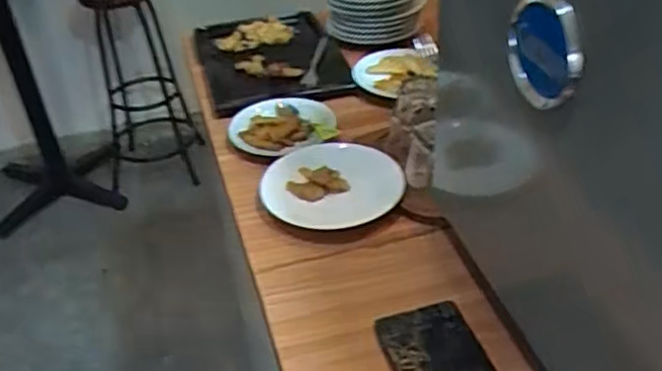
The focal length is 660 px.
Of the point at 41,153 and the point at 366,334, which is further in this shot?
the point at 41,153

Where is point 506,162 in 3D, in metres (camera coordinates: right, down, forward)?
(0.193, -0.026, 0.722)

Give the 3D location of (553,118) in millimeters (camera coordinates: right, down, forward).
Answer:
(143, -43, 420)

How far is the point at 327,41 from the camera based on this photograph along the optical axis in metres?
0.988

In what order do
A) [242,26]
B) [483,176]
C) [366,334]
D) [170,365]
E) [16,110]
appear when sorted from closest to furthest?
[366,334] < [483,176] < [242,26] < [170,365] < [16,110]

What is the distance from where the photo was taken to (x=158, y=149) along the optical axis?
2.367 metres

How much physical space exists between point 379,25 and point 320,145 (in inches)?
14.39

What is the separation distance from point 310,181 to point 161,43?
5.038 ft

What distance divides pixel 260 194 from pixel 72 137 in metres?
1.907

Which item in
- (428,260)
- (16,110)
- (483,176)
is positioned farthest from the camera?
(16,110)

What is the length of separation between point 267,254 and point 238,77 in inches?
15.01

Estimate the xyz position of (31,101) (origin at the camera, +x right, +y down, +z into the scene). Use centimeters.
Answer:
(-100.2, -28.2, 219.3)

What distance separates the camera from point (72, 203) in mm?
2191

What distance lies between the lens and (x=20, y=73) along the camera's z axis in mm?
2123

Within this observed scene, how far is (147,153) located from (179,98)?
0.831ft

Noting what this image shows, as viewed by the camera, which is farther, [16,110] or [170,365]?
[16,110]

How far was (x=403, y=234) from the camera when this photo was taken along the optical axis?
2.231ft

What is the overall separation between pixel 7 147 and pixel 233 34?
176.5cm

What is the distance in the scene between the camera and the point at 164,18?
1941 mm

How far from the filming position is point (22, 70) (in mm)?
2115

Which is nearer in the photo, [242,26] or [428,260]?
[428,260]

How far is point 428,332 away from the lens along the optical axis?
1.840 feet

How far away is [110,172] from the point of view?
238.1 centimetres
